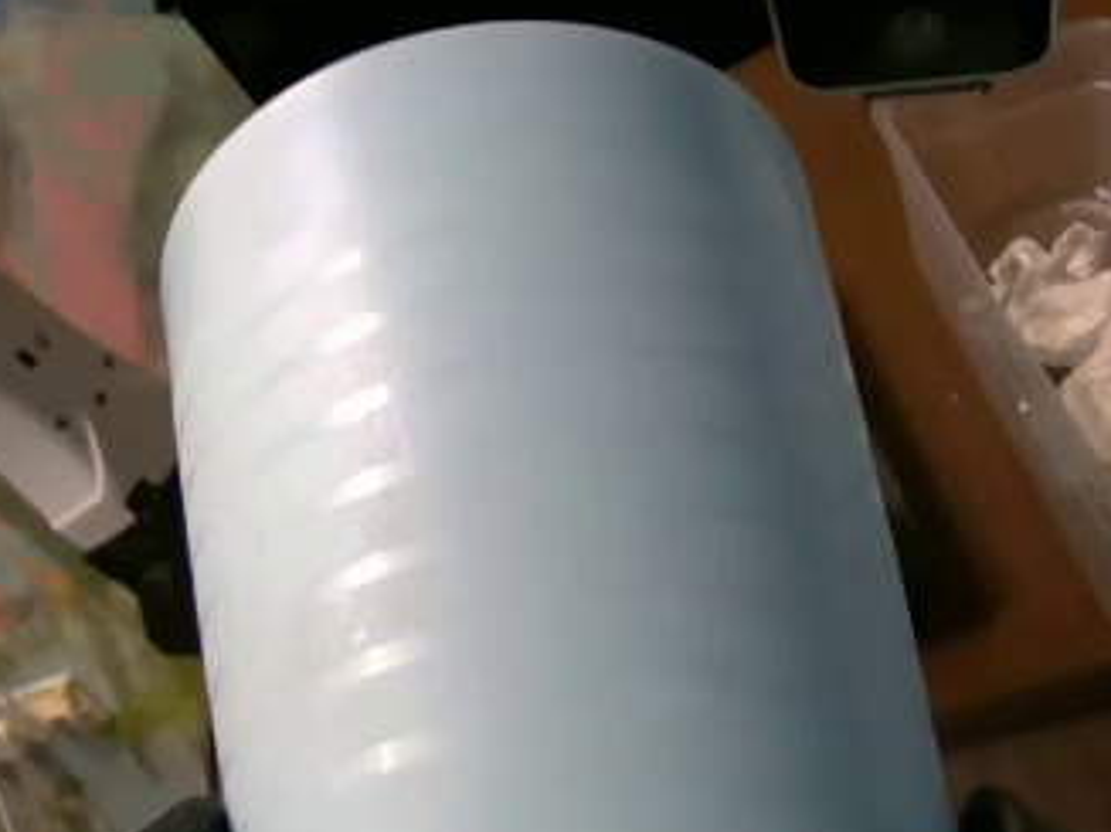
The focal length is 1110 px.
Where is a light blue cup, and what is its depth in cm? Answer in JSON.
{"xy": [565, 691], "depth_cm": 7.6}
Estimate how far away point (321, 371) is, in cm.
8.8
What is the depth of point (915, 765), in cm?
8.5
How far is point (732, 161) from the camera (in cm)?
9.8
